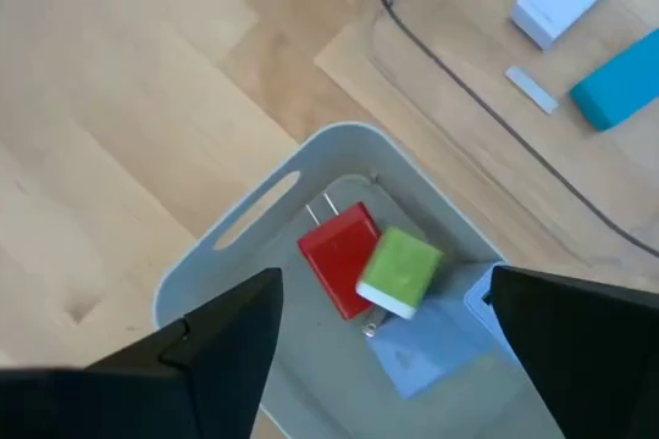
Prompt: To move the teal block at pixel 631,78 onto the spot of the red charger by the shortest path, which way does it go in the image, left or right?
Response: left

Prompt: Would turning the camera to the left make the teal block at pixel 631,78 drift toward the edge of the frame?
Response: yes

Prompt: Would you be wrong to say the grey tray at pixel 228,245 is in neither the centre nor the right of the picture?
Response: no

